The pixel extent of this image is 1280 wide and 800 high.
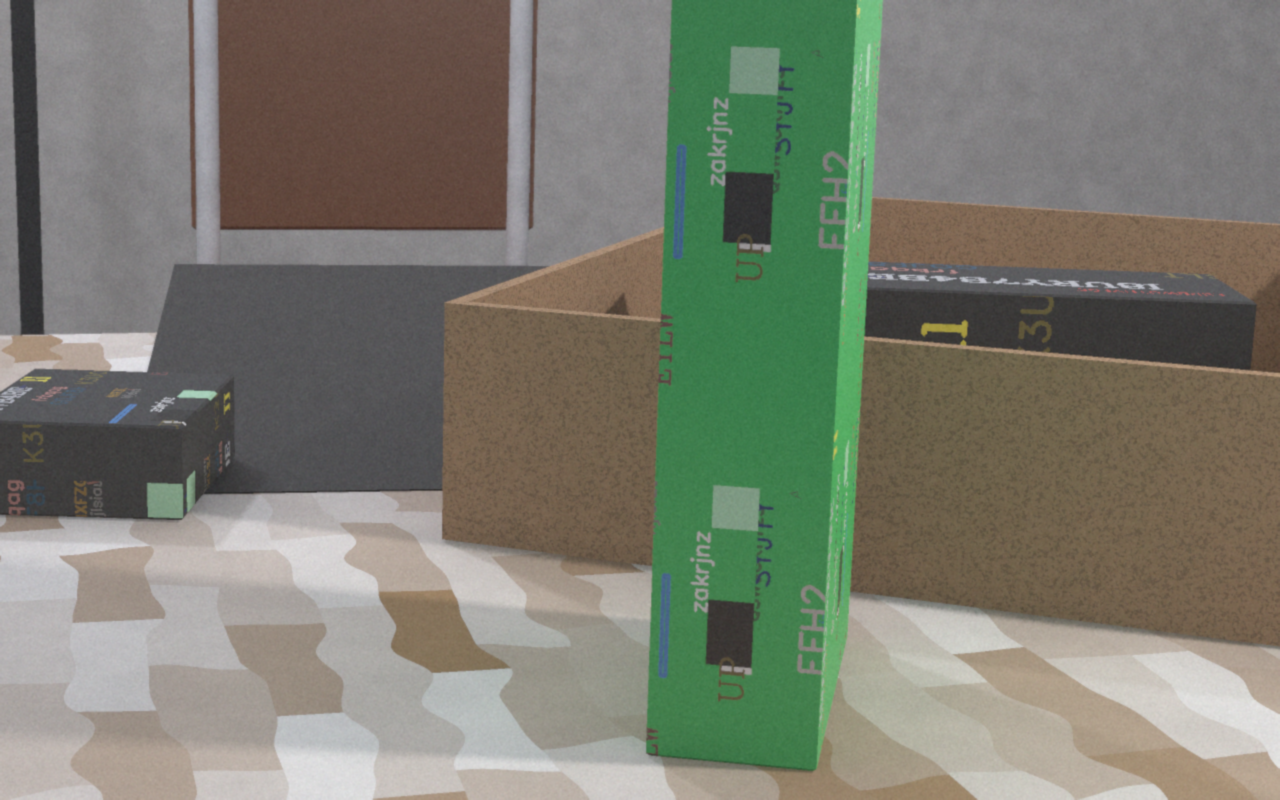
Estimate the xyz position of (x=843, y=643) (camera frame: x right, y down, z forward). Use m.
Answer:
(0.054, 0.064, 0.537)

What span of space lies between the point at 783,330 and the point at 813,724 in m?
0.090

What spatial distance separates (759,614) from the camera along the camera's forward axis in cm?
45.5

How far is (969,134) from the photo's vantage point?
15.281 ft

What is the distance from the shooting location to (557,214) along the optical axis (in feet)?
14.678

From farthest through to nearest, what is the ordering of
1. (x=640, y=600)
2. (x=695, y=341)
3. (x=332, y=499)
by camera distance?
(x=332, y=499), (x=640, y=600), (x=695, y=341)

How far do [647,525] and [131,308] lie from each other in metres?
3.854

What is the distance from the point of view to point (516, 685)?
0.510m

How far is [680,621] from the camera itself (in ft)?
1.505

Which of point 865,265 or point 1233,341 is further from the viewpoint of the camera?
point 1233,341

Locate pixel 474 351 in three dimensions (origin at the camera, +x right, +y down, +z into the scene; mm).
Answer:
(-51, -15, 619)

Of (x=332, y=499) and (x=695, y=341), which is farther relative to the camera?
(x=332, y=499)

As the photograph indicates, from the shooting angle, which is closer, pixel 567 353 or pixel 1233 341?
pixel 567 353

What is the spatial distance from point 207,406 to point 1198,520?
0.323 m

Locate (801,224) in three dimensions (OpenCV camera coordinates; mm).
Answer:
(35, -38, 436)

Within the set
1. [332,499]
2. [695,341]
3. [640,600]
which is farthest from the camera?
[332,499]

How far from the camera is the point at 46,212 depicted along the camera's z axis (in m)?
4.222

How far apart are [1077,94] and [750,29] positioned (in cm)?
442.7

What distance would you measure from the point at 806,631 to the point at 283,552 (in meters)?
0.219

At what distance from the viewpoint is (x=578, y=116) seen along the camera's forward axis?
4.439 meters

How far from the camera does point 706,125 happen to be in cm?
43.5

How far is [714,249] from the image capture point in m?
0.440

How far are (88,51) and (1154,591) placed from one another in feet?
12.812
